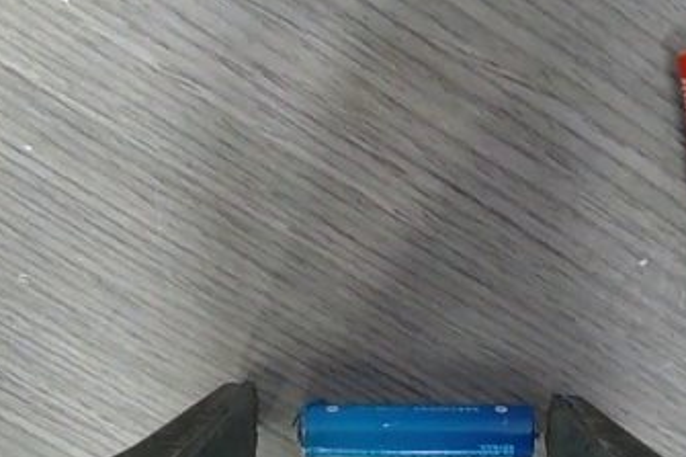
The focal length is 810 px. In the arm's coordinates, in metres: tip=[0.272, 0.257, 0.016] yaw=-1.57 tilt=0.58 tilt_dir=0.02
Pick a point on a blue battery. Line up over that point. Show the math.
Blue battery: pixel (340, 431)
Going straight down, the gripper lands at: (399, 403)
Error right in the picture ≈ -0.010 m
Error up in the picture ≈ -0.003 m
Picture right, in the arm's axes = (cos(yaw), sin(yaw)) = (cos(-1.57), sin(-1.57)) = (0.001, -1.000)
Picture up, in the arm's axes = (-sin(yaw), cos(yaw)) = (1.000, 0.001)
Move = error right · picture right + error up · picture up = -0.010 · (0.001, -1.000) + (-0.003) · (1.000, 0.001) = (-0.003, 0.010) m
Goal = tip + move = (0.272, 0.257) + (-0.003, 0.010) = (0.269, 0.267) m
Distance to move = √((-0.003)² + 0.010²) = 0.010 m
Lined up before the move (within 0.02 m)? 0.010 < 0.02, so yes
